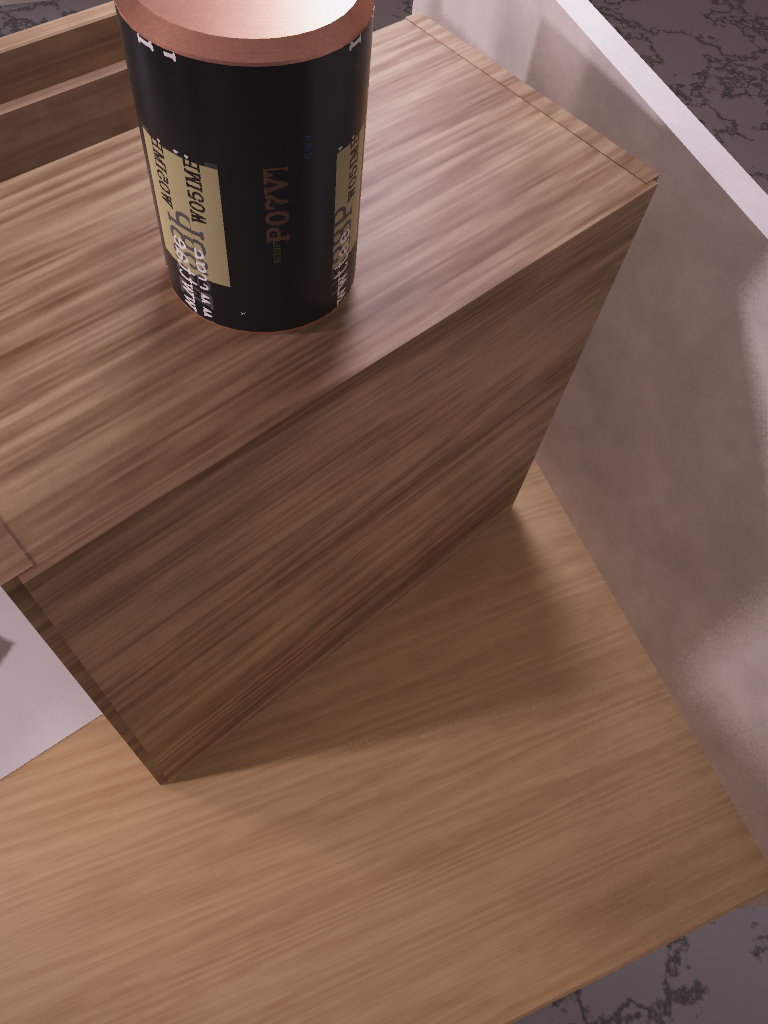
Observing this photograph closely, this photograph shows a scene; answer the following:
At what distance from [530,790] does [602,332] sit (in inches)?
12.15

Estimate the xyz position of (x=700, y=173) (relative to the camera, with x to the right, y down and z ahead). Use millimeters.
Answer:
(161, -173, 396)

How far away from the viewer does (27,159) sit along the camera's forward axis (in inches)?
17.12

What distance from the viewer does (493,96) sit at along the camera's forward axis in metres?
0.390

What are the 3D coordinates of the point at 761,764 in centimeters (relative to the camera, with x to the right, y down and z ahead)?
(23.6, 15.8, 48.6)

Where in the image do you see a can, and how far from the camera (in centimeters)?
[253, 150], 22.6 centimeters

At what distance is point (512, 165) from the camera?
1.191ft

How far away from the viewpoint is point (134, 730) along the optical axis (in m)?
0.389

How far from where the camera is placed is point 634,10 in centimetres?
228.2

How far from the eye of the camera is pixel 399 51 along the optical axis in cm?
40.3

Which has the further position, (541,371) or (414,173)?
(541,371)

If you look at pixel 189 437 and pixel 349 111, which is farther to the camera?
pixel 189 437

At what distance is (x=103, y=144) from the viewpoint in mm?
345

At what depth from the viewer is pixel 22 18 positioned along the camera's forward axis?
199.0cm

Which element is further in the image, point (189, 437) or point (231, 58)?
point (189, 437)

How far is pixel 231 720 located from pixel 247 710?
0.044ft

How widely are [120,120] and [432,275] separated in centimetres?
25.9

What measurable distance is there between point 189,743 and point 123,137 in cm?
33.0
